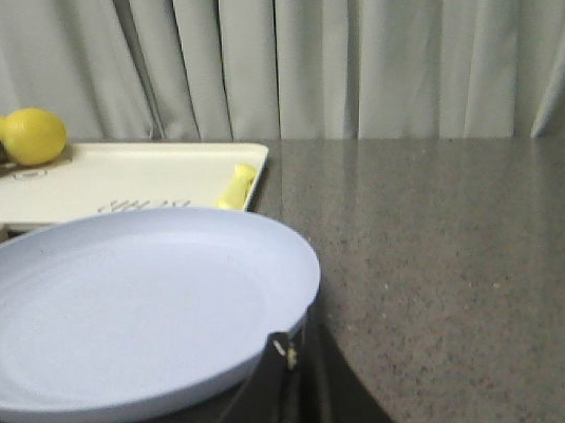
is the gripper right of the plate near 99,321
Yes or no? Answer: Yes
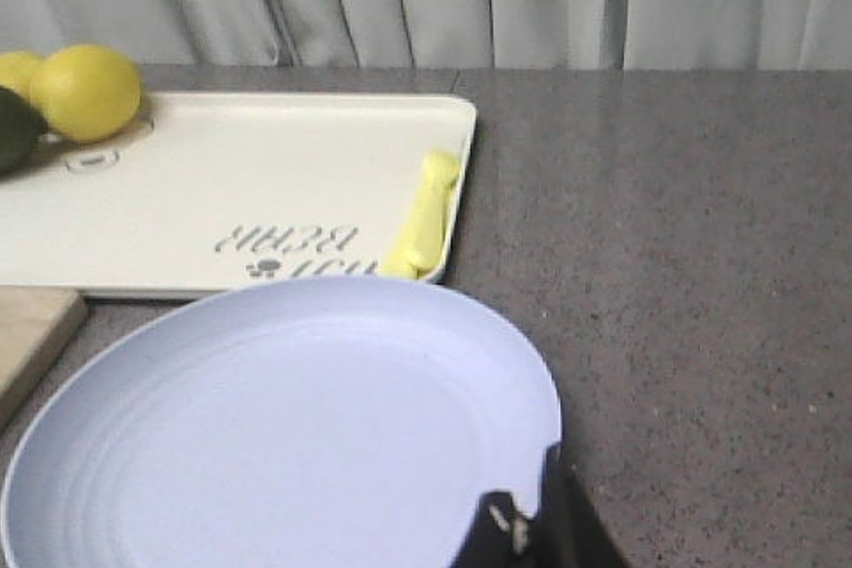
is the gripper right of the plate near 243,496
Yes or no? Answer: Yes
